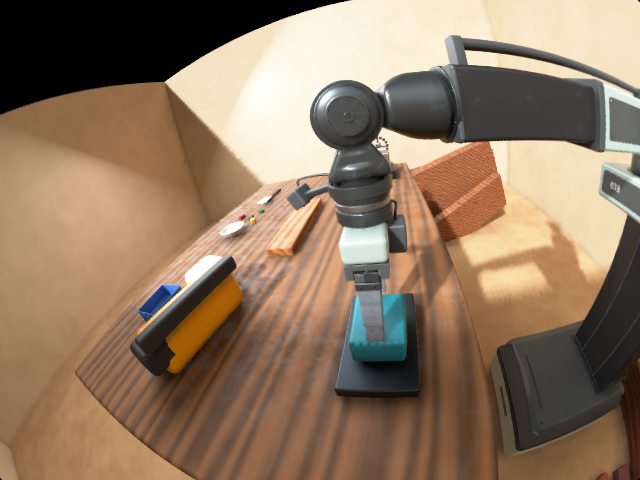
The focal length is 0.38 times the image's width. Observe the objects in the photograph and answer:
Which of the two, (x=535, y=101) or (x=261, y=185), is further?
(x=261, y=185)

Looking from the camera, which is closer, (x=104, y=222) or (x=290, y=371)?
(x=290, y=371)

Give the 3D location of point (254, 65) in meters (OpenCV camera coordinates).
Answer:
(-0.885, -2.357, 2.567)

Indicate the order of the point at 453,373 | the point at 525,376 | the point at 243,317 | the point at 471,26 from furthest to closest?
the point at 471,26, the point at 525,376, the point at 243,317, the point at 453,373

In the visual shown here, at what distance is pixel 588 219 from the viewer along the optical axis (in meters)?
1.07

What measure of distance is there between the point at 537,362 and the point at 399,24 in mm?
3360

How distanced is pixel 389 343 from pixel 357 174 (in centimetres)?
21.7

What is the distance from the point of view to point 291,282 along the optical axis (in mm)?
582

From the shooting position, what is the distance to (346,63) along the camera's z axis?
2.37 m

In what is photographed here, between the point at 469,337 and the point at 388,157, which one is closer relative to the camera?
the point at 469,337

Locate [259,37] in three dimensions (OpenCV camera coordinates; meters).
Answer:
(-0.808, -2.706, 2.337)

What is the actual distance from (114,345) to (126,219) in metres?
2.82

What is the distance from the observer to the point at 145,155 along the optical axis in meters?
2.70

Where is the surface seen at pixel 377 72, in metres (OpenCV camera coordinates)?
(0.695, -2.023, 2.357)

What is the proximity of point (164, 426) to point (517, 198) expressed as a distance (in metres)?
3.42

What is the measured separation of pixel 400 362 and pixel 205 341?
0.39m

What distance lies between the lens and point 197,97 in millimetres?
2922

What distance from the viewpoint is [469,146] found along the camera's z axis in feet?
5.60

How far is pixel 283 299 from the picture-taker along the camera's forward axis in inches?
20.91

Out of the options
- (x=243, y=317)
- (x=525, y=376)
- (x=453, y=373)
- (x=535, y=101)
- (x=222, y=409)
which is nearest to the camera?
(x=535, y=101)

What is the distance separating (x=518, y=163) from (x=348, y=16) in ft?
9.13

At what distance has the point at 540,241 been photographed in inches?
58.13

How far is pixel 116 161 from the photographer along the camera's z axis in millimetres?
2229
